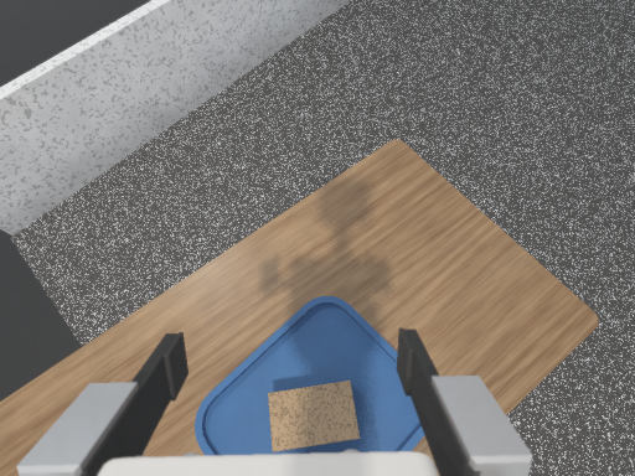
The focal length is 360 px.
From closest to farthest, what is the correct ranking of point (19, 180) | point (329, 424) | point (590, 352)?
point (329, 424) < point (590, 352) < point (19, 180)

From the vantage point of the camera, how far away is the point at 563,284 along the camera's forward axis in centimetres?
44.5

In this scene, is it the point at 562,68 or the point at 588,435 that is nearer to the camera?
the point at 588,435

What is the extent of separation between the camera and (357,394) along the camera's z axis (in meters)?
0.401

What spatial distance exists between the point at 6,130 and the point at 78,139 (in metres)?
0.087

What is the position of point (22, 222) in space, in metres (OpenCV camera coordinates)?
(-0.459, -0.024, 0.561)

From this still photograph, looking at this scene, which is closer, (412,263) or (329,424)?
(329,424)

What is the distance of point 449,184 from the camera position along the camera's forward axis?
513 mm

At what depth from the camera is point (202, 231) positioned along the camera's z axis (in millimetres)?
505

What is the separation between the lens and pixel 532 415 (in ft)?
1.271

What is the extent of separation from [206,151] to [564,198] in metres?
0.524

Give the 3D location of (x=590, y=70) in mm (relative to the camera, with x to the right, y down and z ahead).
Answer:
(449, -276, 592)

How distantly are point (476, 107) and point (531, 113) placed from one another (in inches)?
3.22

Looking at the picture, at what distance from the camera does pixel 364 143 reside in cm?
55.4

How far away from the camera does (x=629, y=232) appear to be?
1.539 feet

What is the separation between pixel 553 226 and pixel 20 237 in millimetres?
741

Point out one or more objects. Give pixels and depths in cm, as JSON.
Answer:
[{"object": "box", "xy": [313, 415], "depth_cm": 36.0}, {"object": "tray", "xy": [310, 360], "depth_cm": 42.0}]

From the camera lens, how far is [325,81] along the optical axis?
614 millimetres
